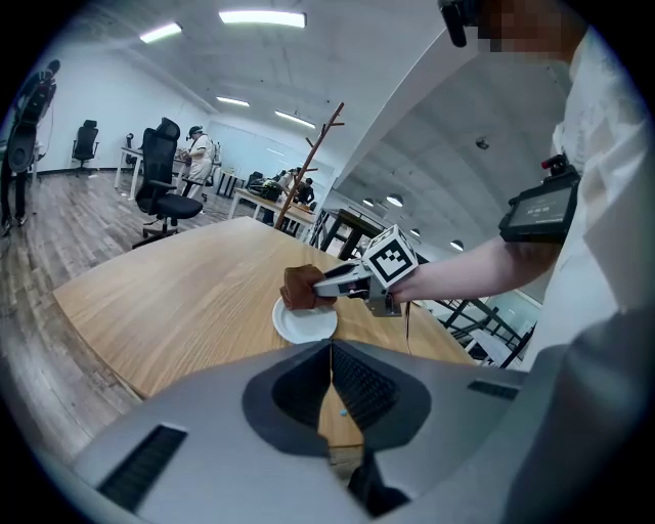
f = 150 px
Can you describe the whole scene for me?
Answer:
In a bright, open office-like room, someone with a device strapped to their forearm is working at a light wooden table, holding a brown item with a gripper next to a white plate. A brown stand with branching pegs rises at the table's far edge. Behind it are black office chairs, more desks and several other people, under long ceiling lights.
How far back is the spot at pixel (363, 151) relative to the plate at (305, 322), as seen by the camera? [cm] Roughly is fine.
Answer:
About 201 cm
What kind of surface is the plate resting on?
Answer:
A light wooden tabletop
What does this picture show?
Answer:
A person in a white top uses a hand-held gripper with a black-and-white marker cube on it to hold a brown object over a white plate on a wooden table.
Depth of the spot at pixel (364, 124) minus depth of the spot at pixel (351, 300)? [cm] Roughly is fine.
Answer:
About 251 cm
Looking at this photo, what's the depth of the point at (301, 288)? [cm] Roughly is fine.
Answer:
About 27 cm
